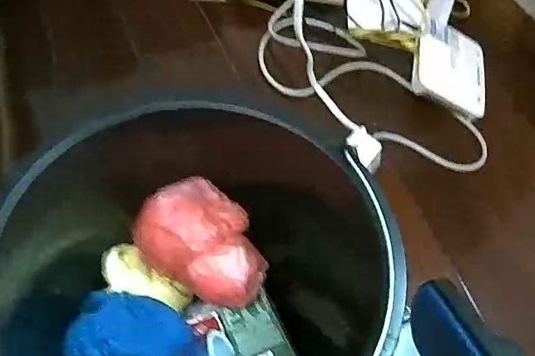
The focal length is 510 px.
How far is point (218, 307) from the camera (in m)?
0.37
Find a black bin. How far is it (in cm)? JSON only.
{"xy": [323, 224], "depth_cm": 34.2}
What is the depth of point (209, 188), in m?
0.38
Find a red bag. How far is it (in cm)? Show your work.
Position in the image: (189, 231)
Opposite edges: (145, 202), (263, 277)
Size in pixels = sqrt((263 - 145)^2 + (277 - 202)^2) = 140 px
Real size: about 10.3 cm
Distance from the camera = focal length * real size / size in pixels = 510 * 10.3 / 140 = 37.5 cm
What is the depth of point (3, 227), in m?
0.29
